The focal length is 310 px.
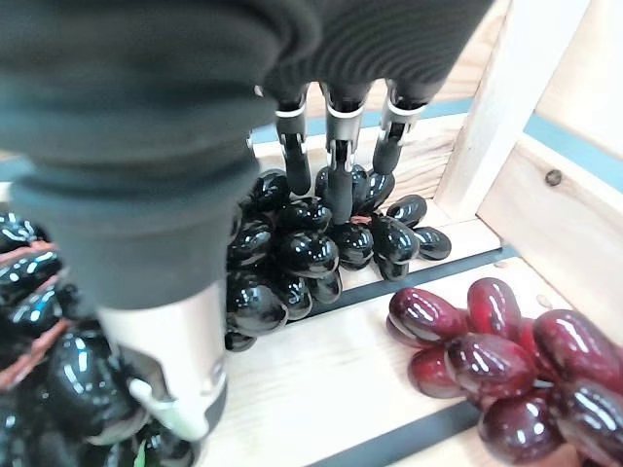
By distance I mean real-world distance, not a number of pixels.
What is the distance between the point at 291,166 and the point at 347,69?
9.3 centimetres

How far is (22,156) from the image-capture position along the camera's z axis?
1.87 inches

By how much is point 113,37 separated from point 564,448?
0.524ft

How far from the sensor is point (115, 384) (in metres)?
0.078

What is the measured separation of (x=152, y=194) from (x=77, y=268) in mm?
21

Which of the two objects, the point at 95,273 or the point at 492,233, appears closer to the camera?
the point at 95,273

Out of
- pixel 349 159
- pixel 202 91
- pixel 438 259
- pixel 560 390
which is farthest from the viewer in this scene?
pixel 438 259

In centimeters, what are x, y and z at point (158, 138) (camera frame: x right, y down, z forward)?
(-2.0, -1.6, 4.5)

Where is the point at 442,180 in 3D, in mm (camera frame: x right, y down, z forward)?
(111, -52, 236)

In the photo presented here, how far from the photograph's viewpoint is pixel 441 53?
0.061m

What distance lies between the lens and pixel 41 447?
0.073m

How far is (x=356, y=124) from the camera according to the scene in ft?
0.439

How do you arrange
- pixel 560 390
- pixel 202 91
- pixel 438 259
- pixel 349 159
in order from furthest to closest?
pixel 438 259 > pixel 349 159 > pixel 560 390 > pixel 202 91

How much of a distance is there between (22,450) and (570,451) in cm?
16.3

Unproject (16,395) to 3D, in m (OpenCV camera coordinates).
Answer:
(-0.068, 0.036, 0.074)

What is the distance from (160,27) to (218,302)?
0.169ft

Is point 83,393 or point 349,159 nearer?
point 83,393

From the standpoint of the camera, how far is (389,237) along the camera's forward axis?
0.172 metres

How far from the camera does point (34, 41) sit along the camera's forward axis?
35 millimetres

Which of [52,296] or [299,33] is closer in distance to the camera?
[299,33]

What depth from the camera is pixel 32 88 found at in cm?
3.9

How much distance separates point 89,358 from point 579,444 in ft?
0.459

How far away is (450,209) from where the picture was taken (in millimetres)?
238
